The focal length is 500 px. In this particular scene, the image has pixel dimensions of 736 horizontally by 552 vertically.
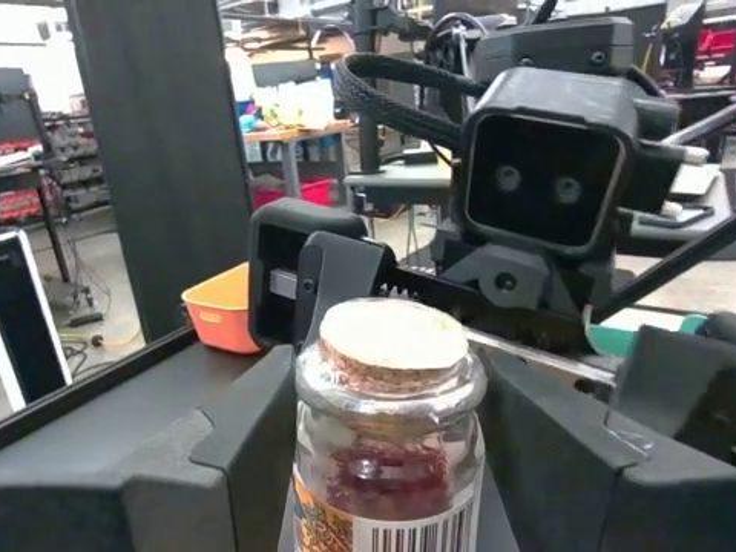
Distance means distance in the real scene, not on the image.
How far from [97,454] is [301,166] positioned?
121.42 inches

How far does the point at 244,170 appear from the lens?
198.3 cm

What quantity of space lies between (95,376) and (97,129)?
124.5 cm

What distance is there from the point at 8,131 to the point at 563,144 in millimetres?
3438

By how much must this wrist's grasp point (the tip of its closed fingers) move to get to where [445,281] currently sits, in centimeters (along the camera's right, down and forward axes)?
(2.1, -1.8, 5.8)

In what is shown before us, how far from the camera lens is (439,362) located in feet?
0.301

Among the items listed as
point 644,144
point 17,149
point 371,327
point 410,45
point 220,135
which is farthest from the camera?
point 17,149

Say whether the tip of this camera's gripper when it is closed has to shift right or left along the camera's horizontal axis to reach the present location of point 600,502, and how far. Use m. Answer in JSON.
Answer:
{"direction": "right", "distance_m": 0.025}

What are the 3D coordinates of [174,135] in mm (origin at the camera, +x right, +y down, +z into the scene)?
(-701, -506, 1755)

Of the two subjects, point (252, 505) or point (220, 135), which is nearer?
point (252, 505)

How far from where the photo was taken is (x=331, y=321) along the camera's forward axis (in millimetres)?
103

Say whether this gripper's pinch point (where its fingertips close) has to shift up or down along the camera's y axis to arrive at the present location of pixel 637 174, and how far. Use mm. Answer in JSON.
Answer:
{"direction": "up", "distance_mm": 50}

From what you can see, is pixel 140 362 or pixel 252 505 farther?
pixel 140 362

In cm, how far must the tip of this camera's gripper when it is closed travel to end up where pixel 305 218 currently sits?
8.2

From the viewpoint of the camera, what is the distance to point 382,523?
3.55 inches

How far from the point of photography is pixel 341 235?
0.579ft

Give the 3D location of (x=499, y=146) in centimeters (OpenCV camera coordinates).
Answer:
(3.9, -3.9, 15.2)

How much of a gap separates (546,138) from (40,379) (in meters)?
1.633

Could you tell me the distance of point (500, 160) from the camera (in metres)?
0.154

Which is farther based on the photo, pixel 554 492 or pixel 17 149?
pixel 17 149

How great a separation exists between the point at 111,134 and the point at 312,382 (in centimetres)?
181.8

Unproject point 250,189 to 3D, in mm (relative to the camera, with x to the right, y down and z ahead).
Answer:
(-487, -358, 2034)

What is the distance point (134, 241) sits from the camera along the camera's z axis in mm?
1755

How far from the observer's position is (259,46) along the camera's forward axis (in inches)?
177.92

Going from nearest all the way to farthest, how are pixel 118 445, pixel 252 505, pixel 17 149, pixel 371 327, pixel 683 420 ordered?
pixel 252 505
pixel 371 327
pixel 683 420
pixel 118 445
pixel 17 149

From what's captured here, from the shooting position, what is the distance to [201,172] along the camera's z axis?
1859 mm

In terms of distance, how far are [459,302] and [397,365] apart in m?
0.081
